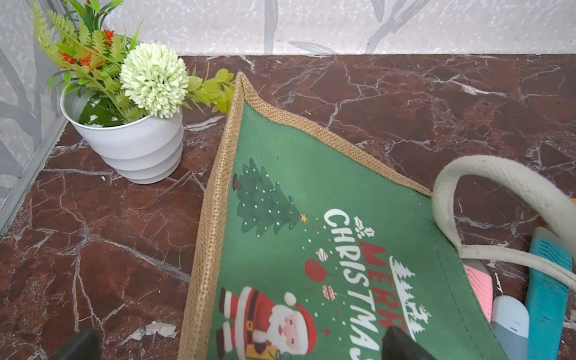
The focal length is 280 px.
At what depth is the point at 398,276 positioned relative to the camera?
0.229 metres

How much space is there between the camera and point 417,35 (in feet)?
1.948

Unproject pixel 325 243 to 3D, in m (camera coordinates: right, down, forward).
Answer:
(0.025, 0.044, 0.211)

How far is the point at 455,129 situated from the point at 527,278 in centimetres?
21.1

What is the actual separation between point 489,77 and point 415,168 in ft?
0.874

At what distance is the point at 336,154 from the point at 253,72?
31.7 cm

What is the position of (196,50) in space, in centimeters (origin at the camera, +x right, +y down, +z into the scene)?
(-19.4, -25.4, 56.3)

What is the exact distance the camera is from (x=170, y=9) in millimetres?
503

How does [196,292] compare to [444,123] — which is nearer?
[196,292]

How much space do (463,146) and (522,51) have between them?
34.4 cm

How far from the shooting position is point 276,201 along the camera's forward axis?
0.204 meters

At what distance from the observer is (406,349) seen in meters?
0.088

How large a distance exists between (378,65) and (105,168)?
0.498 metres

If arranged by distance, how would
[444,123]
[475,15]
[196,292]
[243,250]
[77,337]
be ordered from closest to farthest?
[77,337]
[196,292]
[243,250]
[444,123]
[475,15]

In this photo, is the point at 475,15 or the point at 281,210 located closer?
the point at 281,210

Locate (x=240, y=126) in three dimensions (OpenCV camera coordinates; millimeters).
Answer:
(-37, -37, 203)

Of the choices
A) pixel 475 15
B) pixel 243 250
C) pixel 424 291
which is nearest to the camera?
pixel 243 250

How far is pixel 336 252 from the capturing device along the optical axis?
21.1 cm

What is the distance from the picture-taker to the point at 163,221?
1.069ft

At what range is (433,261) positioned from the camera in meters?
0.258

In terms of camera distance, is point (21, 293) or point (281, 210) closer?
point (281, 210)

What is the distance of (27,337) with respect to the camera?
0.780 ft

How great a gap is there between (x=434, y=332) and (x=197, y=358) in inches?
6.86
